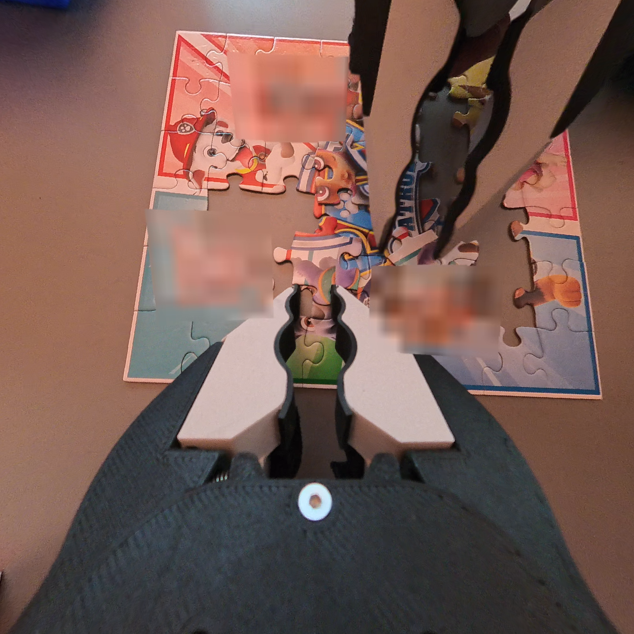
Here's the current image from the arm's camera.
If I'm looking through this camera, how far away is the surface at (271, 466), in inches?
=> It's about 5.4 in away.
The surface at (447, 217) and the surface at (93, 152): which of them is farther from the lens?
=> It would be the surface at (93, 152).
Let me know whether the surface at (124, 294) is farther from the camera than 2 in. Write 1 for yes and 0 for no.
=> 1
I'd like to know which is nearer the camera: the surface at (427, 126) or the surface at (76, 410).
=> The surface at (76, 410) is closest.
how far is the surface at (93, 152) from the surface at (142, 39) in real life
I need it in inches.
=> Close to 3.5 in.
